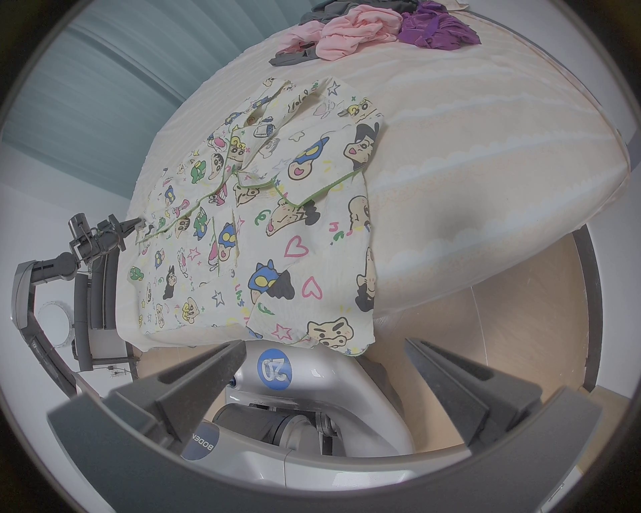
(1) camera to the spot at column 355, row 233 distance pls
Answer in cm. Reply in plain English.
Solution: The distance from the camera to the spot at column 355, row 233 comes out to 14.3 cm.
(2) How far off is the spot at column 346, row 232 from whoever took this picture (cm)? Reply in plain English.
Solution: Along the camera's viewing axis, the spot at column 346, row 232 is 14.6 cm out.
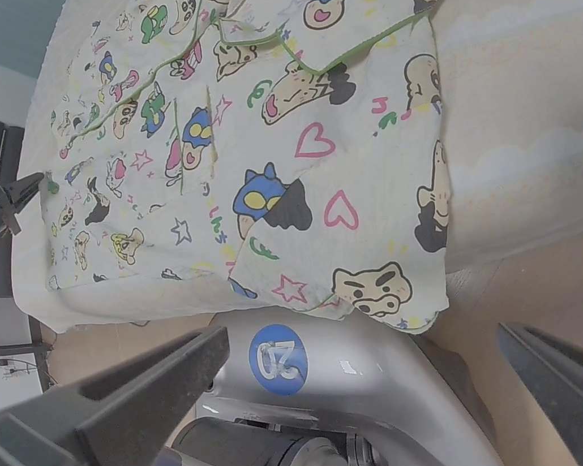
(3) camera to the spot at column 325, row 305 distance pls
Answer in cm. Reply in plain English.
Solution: The distance from the camera to the spot at column 325, row 305 comes out to 19.8 cm.
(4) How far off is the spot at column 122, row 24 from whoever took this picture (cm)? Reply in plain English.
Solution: Along the camera's viewing axis, the spot at column 122, row 24 is 33.7 cm out.
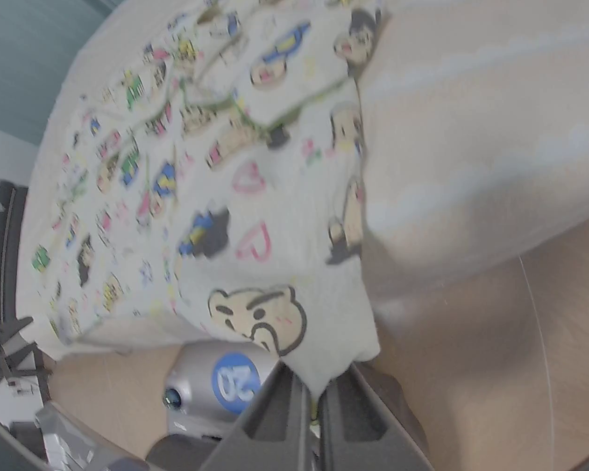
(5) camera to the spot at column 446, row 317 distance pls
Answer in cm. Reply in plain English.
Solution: The distance from the camera to the spot at column 446, row 317 comes out to 43.9 cm.
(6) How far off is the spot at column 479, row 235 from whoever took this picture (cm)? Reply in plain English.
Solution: Along the camera's viewing axis, the spot at column 479, row 235 is 11.6 cm out.
